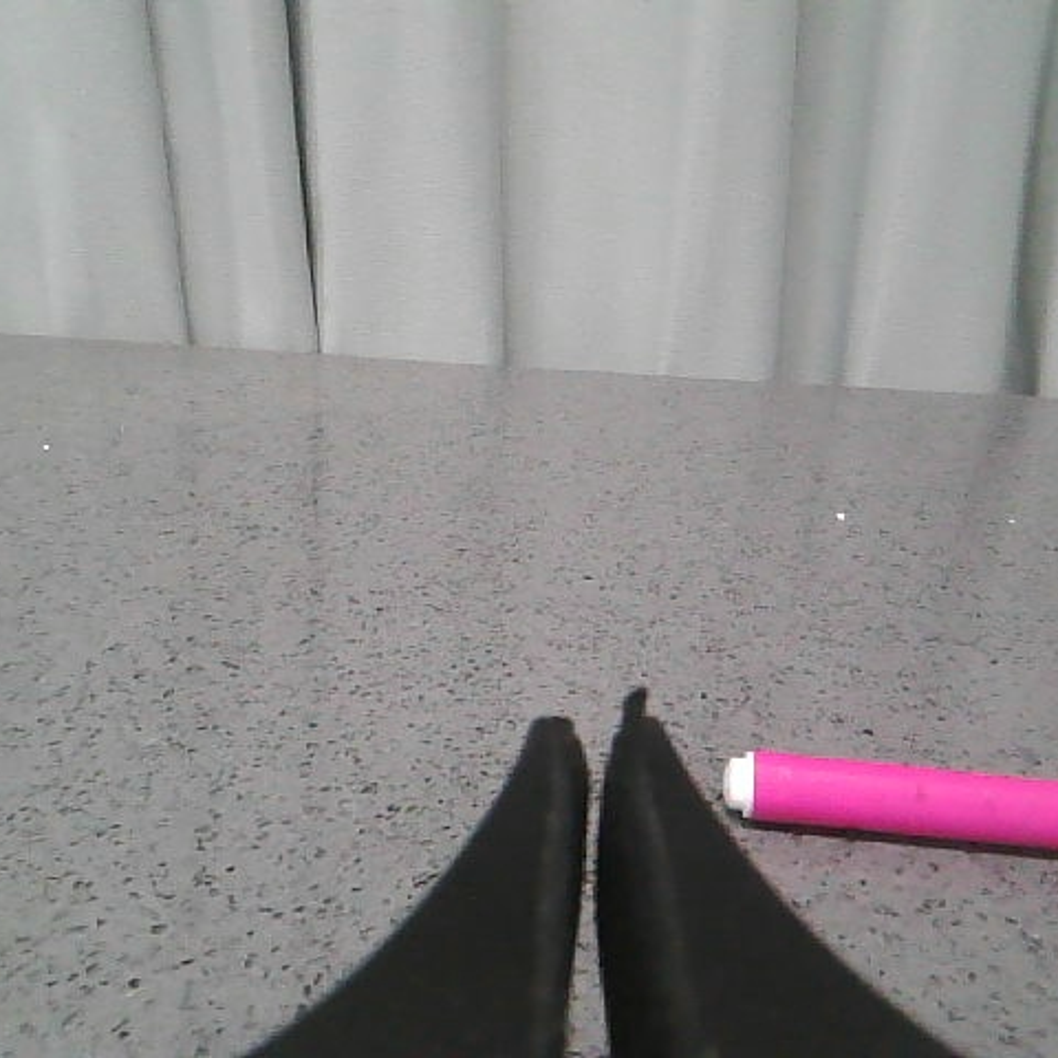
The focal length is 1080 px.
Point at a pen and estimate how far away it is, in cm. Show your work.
Location: (1008, 805)
Edges: (1011, 846), (1018, 776)
Size in the image = sqrt((1018 - 1011)^2 + (846 - 776)^2) = 70 px
Real size: about 1.6 cm
Depth = focal length * real size / size in the image = 1080 * 1.6 / 70 = 24.7 cm
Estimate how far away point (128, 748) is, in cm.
27.3
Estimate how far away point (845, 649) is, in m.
0.341
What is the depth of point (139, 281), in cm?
60.9
